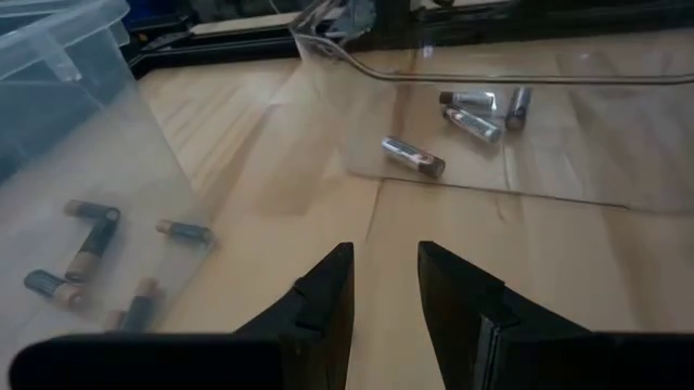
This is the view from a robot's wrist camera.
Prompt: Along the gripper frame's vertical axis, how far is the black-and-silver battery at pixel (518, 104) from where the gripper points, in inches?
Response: up 1.2

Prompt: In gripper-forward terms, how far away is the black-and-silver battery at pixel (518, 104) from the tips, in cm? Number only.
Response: 20.4

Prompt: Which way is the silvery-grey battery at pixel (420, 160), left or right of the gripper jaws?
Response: right

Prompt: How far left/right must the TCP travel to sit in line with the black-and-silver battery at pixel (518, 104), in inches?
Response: right 5.1

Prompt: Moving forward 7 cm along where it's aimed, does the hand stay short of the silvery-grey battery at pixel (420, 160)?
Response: yes

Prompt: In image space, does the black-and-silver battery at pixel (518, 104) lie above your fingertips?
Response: yes

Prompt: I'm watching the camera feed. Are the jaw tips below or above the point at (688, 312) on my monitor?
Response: above

